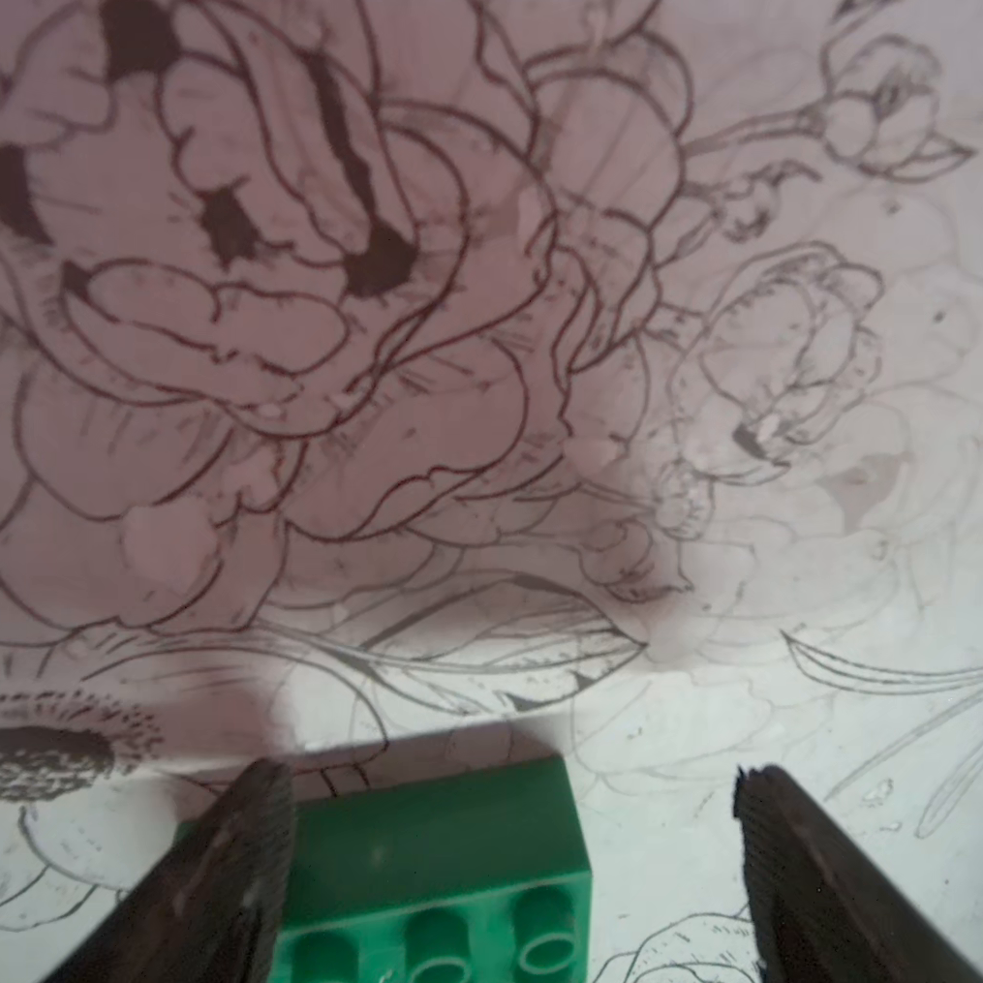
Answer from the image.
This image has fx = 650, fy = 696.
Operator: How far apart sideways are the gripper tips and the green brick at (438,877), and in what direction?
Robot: It's 1.3 centimetres left.
